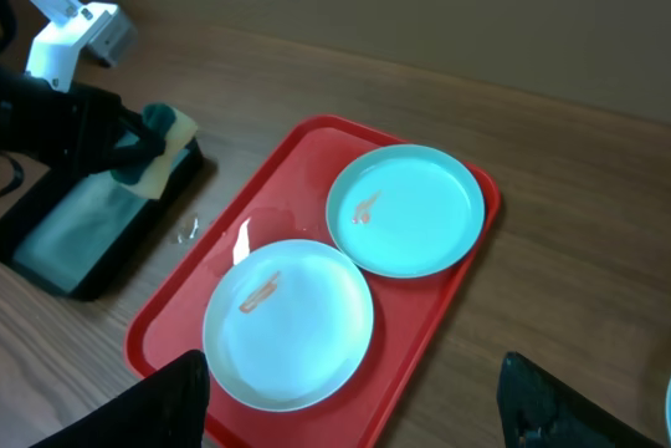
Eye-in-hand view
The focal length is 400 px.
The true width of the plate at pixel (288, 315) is 18 cm.
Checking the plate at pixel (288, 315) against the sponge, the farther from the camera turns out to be the plate.
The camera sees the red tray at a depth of 53 cm.
